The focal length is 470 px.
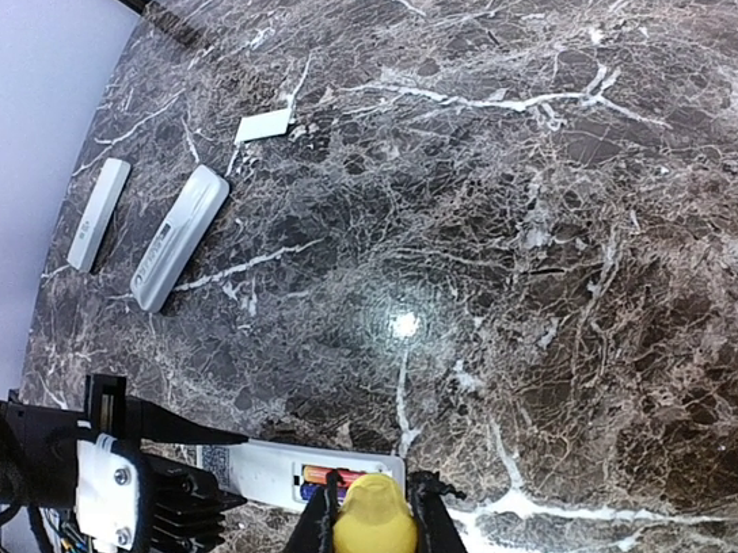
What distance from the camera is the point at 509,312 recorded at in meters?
0.225

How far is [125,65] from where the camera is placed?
62.3cm

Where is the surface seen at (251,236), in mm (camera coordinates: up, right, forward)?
(30, -87, 337)

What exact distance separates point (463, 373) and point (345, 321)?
8.0 centimetres

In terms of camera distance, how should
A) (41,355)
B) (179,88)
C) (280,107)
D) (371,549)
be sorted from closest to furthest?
1. (371,549)
2. (280,107)
3. (179,88)
4. (41,355)

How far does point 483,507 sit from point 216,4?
60.4 centimetres

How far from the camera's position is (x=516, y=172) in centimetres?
24.1

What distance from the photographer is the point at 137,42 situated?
62.8 cm

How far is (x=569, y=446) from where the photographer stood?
19.2 cm

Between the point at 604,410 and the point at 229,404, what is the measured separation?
238 millimetres

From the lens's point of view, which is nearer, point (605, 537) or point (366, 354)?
point (605, 537)

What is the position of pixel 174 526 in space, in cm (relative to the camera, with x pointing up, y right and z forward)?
(-9.0, -7.0, 14.1)

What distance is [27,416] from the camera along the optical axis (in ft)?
0.600

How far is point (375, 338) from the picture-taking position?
26.1cm

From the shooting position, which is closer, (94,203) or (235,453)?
(235,453)

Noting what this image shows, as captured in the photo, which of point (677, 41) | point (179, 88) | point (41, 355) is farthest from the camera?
point (41, 355)

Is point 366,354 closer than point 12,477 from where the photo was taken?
No

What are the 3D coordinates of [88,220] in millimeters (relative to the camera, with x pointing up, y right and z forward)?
(65, -331, 479)

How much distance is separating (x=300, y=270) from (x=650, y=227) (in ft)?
0.694

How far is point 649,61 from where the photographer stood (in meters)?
0.213

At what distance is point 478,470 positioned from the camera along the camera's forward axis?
21.1 cm

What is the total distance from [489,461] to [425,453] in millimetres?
35

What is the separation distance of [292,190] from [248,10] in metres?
0.276
